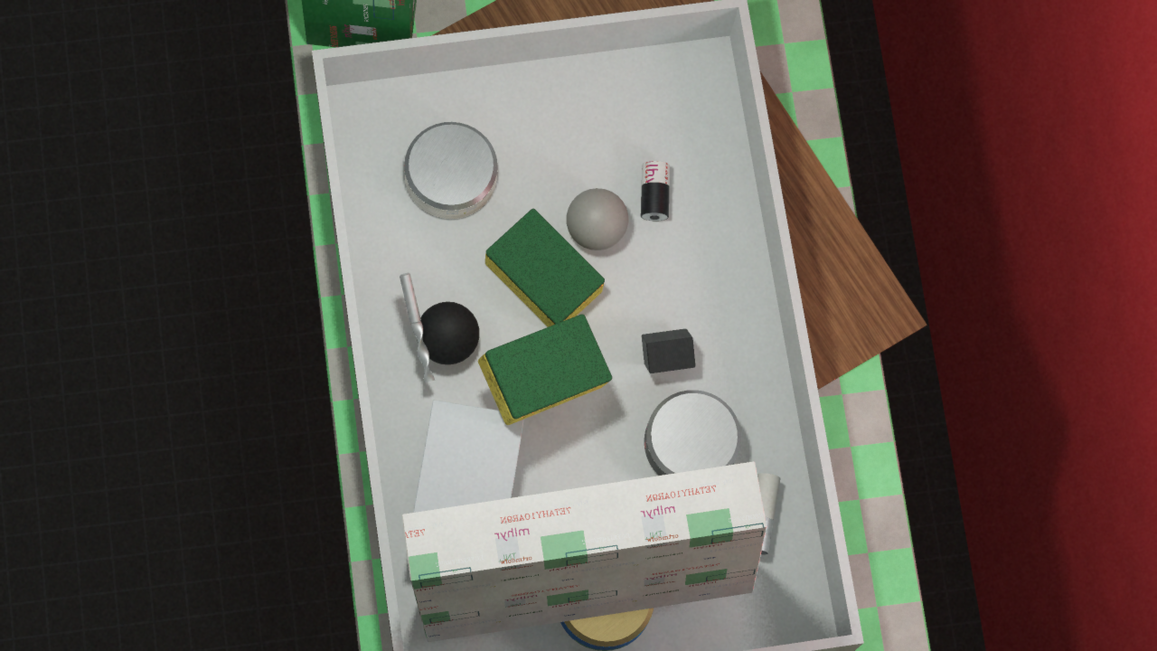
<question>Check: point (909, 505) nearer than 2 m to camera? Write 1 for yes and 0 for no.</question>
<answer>0</answer>
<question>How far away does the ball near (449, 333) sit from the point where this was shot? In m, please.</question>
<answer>about 2.29 m</answer>
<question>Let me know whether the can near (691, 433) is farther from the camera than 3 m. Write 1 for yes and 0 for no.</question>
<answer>0</answer>
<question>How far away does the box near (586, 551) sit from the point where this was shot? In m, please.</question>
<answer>about 2.05 m</answer>
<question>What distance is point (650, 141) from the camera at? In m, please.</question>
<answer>about 2.41 m</answer>
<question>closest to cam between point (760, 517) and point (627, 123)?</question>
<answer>point (760, 517)</answer>
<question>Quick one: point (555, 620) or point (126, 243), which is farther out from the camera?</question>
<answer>point (126, 243)</answer>
